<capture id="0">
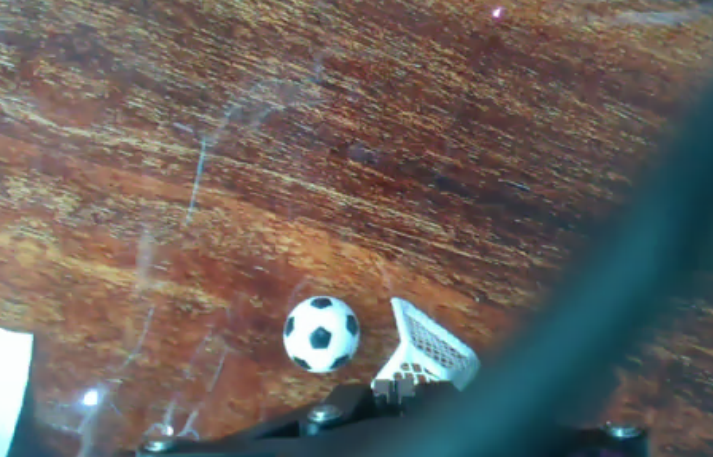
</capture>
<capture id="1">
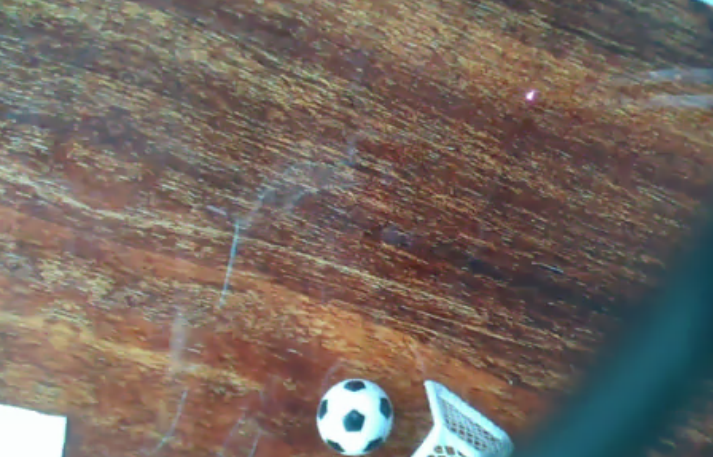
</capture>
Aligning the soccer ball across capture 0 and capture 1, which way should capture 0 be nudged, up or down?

down

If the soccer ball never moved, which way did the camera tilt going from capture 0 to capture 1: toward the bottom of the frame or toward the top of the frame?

toward the top of the frame

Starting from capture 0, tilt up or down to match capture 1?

up

